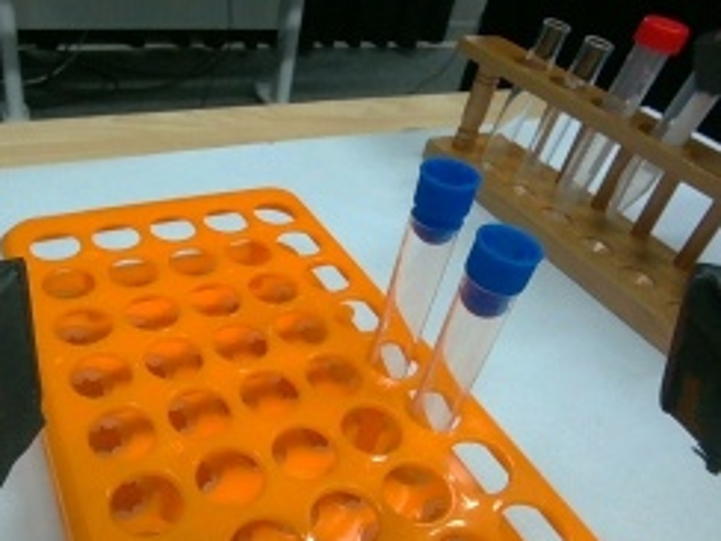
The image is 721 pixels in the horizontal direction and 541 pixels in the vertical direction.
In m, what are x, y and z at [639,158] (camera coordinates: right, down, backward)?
(0.138, -0.056, -0.337)

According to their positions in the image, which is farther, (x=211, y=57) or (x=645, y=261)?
(x=211, y=57)

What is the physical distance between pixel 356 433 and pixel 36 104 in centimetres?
179.1

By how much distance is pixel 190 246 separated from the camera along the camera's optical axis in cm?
24.0

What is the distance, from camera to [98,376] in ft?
0.616

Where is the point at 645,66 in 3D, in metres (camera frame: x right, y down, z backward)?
(0.137, -0.099, -0.327)

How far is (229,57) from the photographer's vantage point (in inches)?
86.59

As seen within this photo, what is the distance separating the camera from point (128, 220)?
0.245m

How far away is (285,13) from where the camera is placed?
5.858ft

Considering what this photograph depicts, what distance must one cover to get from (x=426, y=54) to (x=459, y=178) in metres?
2.686

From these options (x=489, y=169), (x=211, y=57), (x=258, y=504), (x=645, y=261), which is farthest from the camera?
(x=211, y=57)

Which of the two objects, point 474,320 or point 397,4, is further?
point 397,4

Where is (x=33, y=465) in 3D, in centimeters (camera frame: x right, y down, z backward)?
(-11.0, 6.6, -20.6)

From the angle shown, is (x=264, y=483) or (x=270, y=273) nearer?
(x=264, y=483)

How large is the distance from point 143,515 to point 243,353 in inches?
2.64

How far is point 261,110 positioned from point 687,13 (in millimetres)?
956

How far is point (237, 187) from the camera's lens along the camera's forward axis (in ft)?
1.228

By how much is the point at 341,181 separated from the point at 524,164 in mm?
114

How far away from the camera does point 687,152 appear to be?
0.320 metres

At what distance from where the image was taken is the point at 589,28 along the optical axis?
1336 millimetres

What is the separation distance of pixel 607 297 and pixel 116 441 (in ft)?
0.884

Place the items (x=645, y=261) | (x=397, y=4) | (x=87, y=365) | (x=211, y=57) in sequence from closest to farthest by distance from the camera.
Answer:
(x=87, y=365), (x=645, y=261), (x=211, y=57), (x=397, y=4)

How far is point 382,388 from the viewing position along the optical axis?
20.4cm
